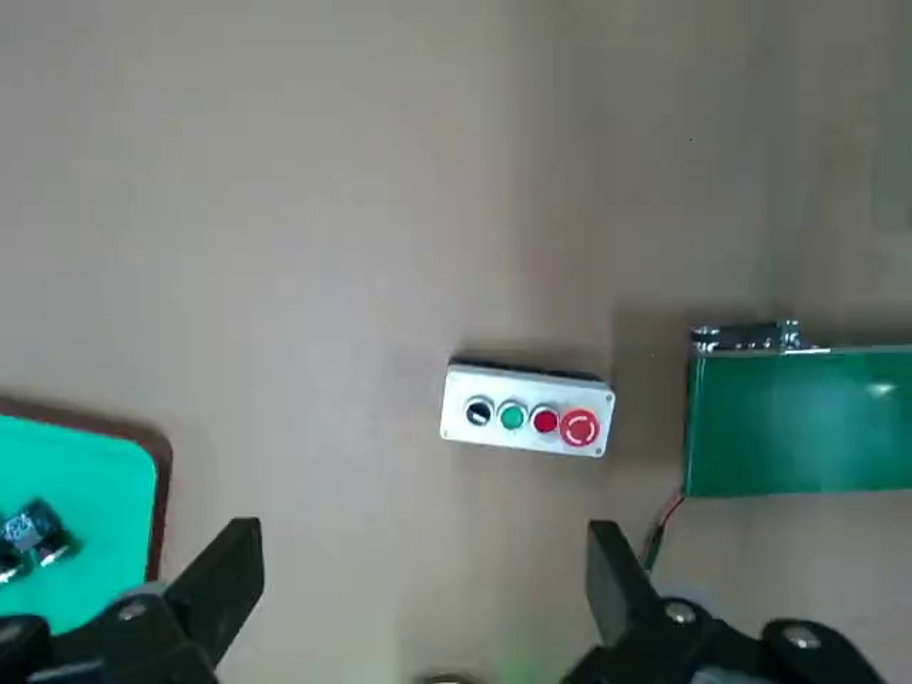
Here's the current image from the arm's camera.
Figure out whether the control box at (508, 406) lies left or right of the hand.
right
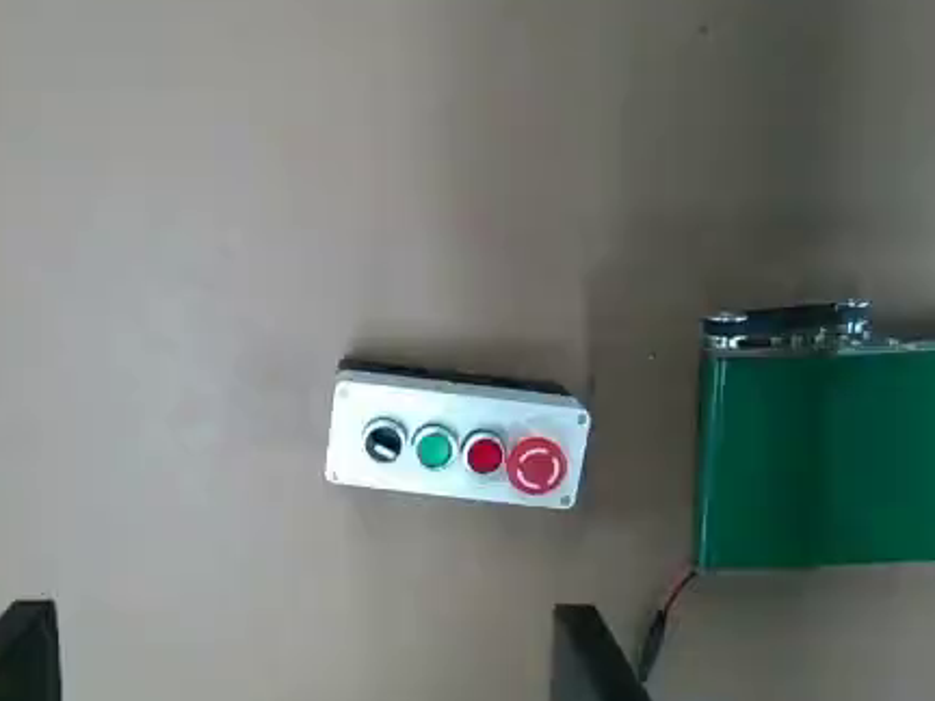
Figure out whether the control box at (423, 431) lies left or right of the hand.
right
